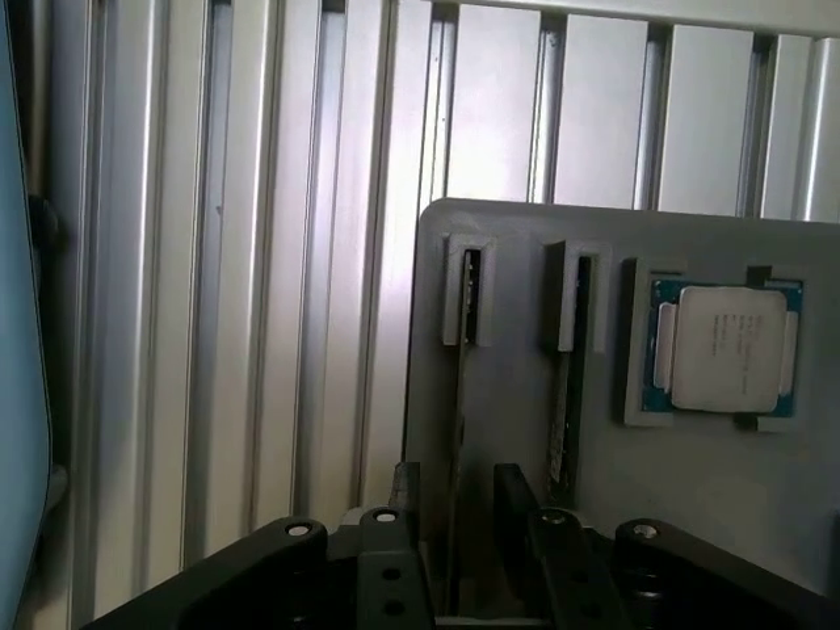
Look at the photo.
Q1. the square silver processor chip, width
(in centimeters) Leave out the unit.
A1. 3.8

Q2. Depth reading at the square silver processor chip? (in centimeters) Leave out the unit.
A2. 17.3

